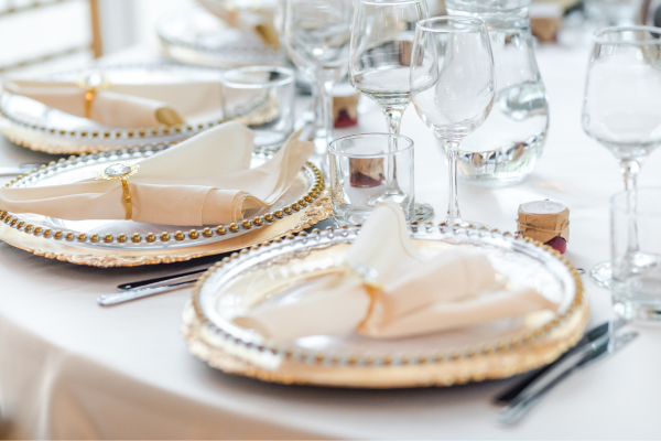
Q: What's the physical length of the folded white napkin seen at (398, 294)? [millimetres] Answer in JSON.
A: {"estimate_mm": 266}
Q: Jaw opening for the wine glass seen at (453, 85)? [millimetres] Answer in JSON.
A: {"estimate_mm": 83}
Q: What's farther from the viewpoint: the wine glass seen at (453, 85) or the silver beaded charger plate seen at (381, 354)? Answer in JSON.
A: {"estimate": "wine glass"}
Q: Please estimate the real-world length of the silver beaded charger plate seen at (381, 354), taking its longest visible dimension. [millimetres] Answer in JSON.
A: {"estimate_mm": 330}
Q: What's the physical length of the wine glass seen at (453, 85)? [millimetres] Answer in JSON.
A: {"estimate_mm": 204}
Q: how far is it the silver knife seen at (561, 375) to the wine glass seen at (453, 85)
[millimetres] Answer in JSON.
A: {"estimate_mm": 344}
